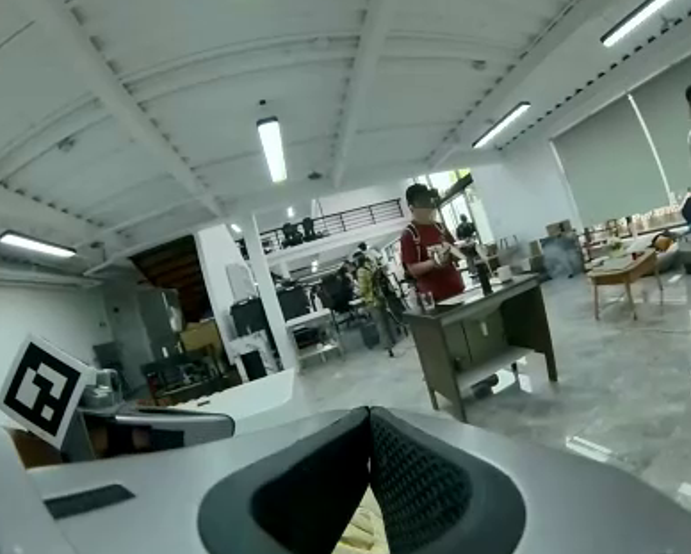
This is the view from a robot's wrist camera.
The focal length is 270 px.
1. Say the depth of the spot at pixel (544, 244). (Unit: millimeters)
Depth: 3868 millimeters.
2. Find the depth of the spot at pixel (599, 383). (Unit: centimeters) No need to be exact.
It's 113 centimeters away.
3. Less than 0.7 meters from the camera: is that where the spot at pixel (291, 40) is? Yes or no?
No
